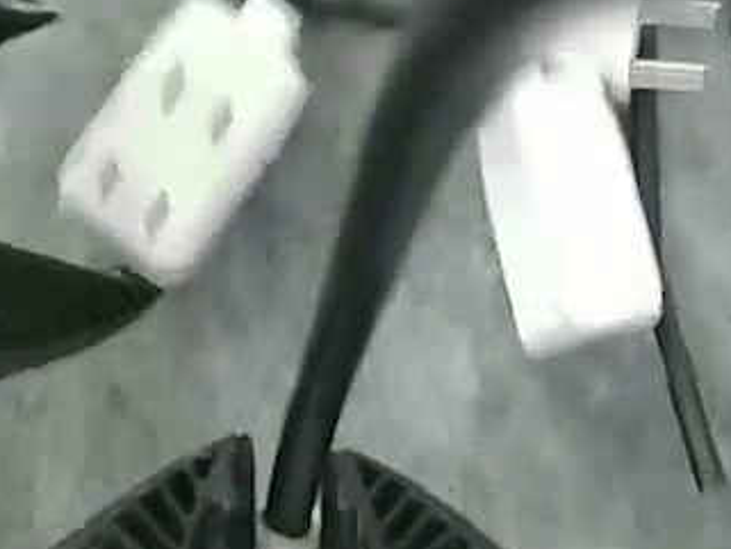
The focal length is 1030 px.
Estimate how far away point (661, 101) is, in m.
0.236
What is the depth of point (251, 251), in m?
0.233
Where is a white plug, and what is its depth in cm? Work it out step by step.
Position in the image: (199, 115)
Opposite edges: (124, 74), (260, 169)
Size in pixels = sqrt((260 - 124)^2 + (169 - 74)^2) = 166 px
Physical size: about 3.4 cm
Depth = focal length * physical size / size in pixels = 1030 * 3.4 / 166 = 21.1 cm
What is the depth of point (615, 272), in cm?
20.1
